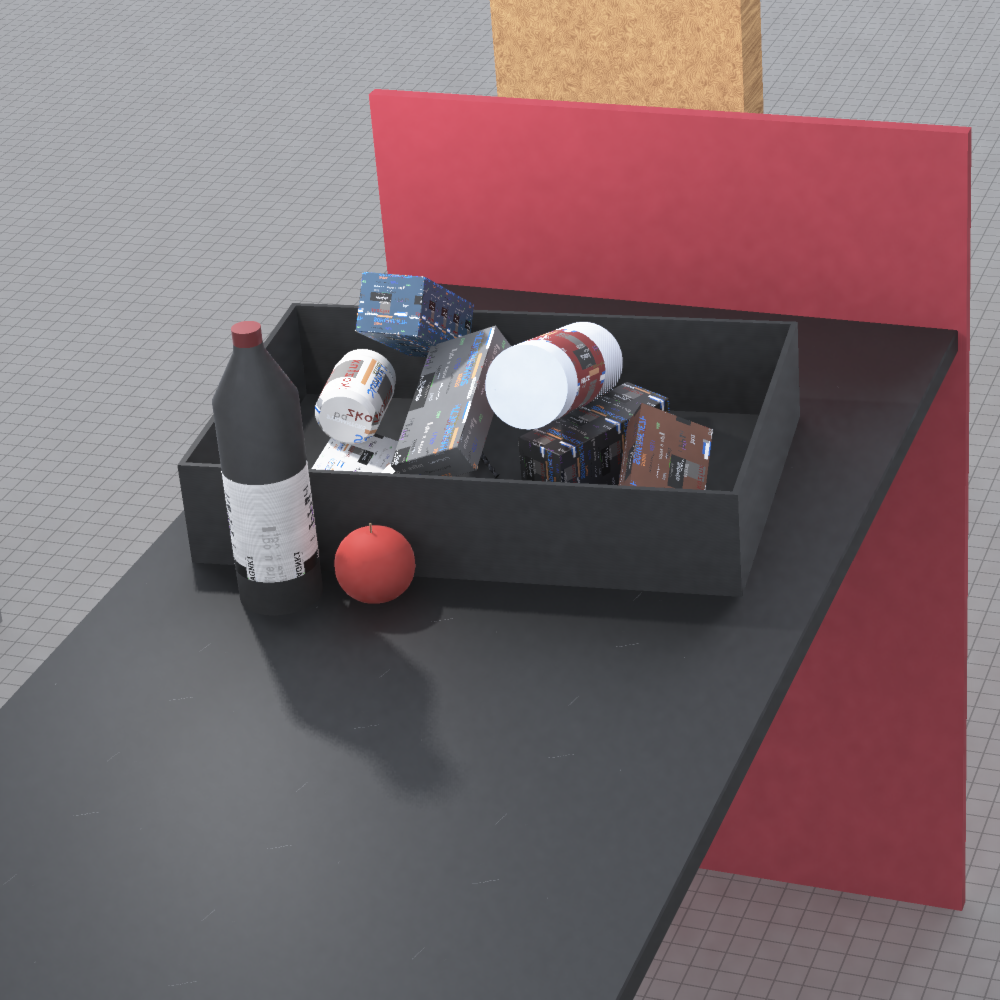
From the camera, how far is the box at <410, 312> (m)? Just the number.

2.96

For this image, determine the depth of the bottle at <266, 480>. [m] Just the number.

2.77

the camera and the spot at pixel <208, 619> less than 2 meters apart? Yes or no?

No.

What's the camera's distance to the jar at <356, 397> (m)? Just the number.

2.99

